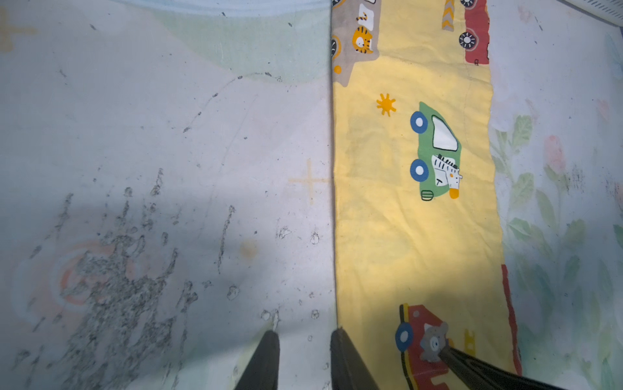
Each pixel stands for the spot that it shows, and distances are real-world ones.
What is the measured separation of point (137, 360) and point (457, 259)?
241 millimetres

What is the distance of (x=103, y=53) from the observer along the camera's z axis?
13.2 cm

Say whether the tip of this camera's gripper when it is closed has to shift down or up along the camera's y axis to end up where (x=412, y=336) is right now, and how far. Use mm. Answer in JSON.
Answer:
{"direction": "down", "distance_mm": 42}

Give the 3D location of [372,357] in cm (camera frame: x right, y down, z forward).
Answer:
(4.8, 9.9, 15.6)

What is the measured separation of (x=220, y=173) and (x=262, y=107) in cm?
5.5

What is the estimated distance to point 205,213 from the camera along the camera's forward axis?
13.7cm

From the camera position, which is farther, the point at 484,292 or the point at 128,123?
the point at 484,292

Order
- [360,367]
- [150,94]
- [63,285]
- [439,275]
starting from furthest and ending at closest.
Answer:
[439,275] > [150,94] > [63,285] > [360,367]

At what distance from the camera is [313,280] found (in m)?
0.153

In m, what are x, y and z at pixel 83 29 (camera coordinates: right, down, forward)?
(-0.132, -0.100, 0.131)

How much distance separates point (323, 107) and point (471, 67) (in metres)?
0.191

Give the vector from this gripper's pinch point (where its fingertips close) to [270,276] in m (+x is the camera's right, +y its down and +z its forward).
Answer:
(-0.023, -0.008, 0.049)

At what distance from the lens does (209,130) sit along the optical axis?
14.5cm

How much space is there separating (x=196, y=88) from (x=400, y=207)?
0.172 metres

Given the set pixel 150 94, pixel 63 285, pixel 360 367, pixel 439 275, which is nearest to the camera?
pixel 360 367

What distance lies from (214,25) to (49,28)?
91 mm

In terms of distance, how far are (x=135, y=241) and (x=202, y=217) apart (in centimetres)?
3.7

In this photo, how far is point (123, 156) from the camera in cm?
12.8

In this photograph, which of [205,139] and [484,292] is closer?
[205,139]

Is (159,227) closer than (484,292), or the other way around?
(159,227)

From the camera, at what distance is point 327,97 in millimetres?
176

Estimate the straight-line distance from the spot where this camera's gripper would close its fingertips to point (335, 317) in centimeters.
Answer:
6.7

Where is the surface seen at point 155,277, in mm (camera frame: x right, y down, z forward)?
(-85, 37, 125)

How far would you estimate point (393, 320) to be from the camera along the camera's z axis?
6.48 inches

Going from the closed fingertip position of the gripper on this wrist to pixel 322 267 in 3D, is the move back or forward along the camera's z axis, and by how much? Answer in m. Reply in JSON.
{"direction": "forward", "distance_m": 0.061}

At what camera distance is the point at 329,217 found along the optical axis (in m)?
0.163

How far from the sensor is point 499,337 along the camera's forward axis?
200 millimetres
